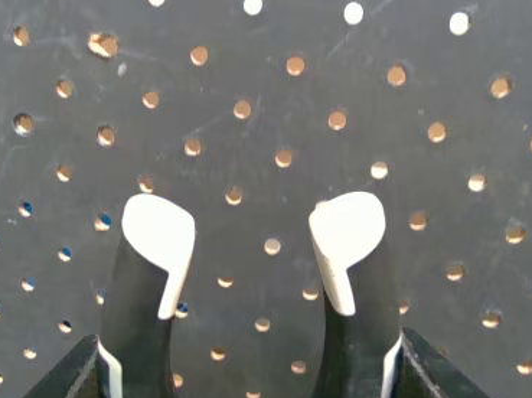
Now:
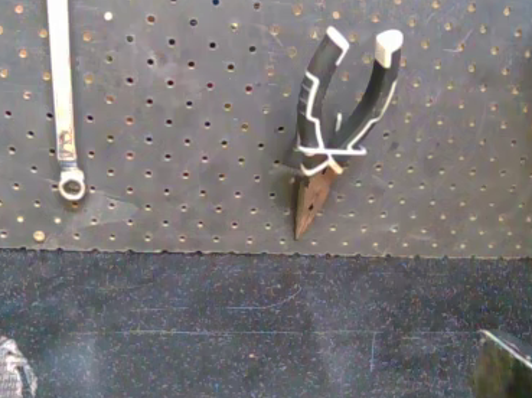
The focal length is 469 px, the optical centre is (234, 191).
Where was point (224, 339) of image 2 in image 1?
out of view
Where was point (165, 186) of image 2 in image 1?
out of view
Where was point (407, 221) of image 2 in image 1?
out of view
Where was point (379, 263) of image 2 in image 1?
out of view
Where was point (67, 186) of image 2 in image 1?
out of view
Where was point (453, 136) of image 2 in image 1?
out of view
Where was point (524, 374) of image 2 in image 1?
on the gripper
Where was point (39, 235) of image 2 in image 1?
out of view
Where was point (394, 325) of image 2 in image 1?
out of view
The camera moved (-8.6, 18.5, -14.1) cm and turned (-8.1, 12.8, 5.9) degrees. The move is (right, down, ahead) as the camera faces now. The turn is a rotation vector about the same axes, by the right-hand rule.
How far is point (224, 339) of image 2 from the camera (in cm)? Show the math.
Same point in image 1: out of view, so can't triangulate
Estimated depth ≈ 29.8 cm
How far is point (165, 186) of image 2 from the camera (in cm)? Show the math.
Same point in image 1: out of view, so can't triangulate
Estimated depth ≈ 35.1 cm
